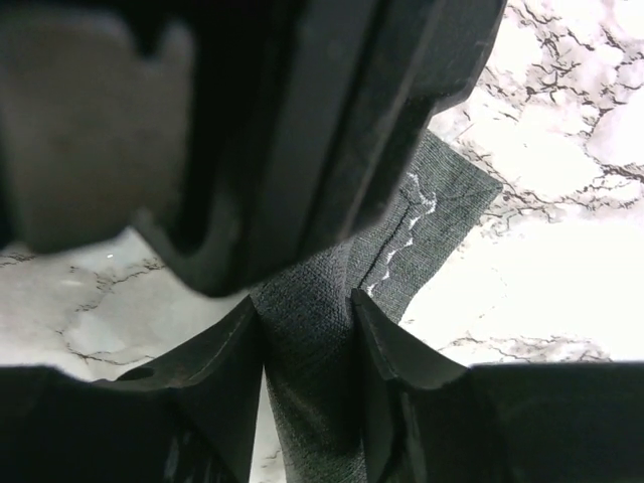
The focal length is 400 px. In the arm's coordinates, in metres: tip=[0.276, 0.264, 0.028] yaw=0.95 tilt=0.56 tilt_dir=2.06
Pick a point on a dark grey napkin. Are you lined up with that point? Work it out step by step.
Dark grey napkin: pixel (444, 195)
Going straight down, the gripper lands at: (308, 295)
Gap right in the image ~ 0.061 m
Gap up in the image ~ 0.031 m
Image right, in the arm's axes = (cos(yaw), sin(yaw)) = (cos(0.95), sin(0.95)) = (0.582, 0.813)
Image up, in the arm's axes = (-sin(yaw), cos(yaw)) = (-0.813, 0.582)
Move = gap right * image right + gap up * image up = 0.061 * (0.582, 0.813) + 0.031 * (-0.813, 0.582) = (0.010, 0.068) m
Target = tip + move = (0.276, 0.264) + (0.010, 0.068) = (0.286, 0.332) m
Length of the move = sqrt(0.010**2 + 0.068**2) = 0.069 m
Lined up (within 0.02 m)? 0.069 >= 0.02, so no
